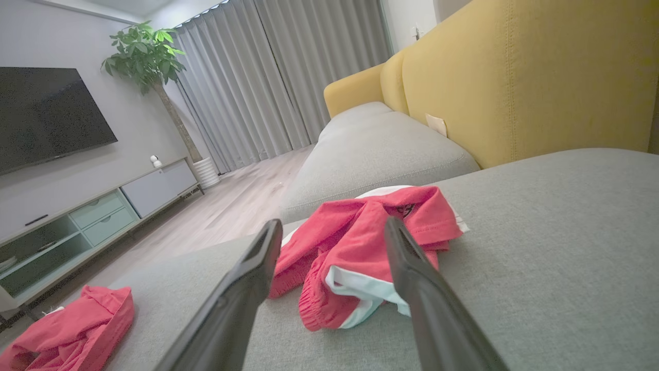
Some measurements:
### please estimate depth for pixel (432, 250)
(Unit: centimeters)
24 cm

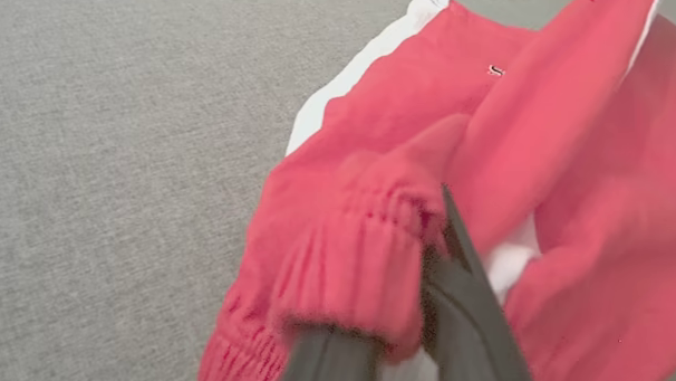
### please estimate depth for pixel (61, 146)
(Unit: centimeters)
21 cm

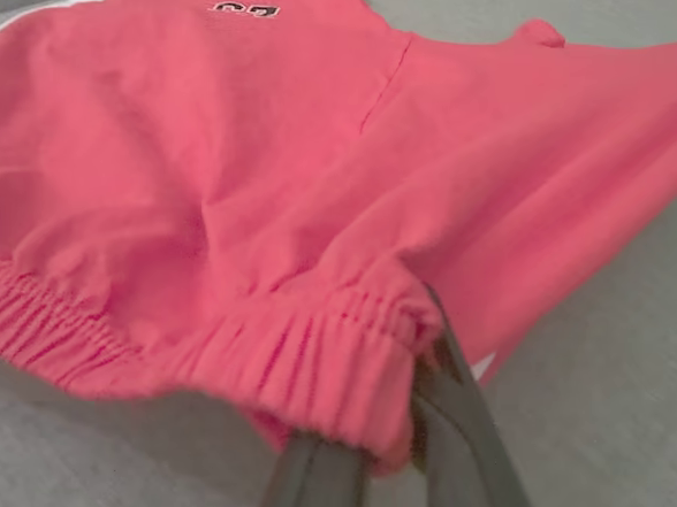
### please estimate depth for pixel (189, 501)
(Unit: centimeters)
15 cm

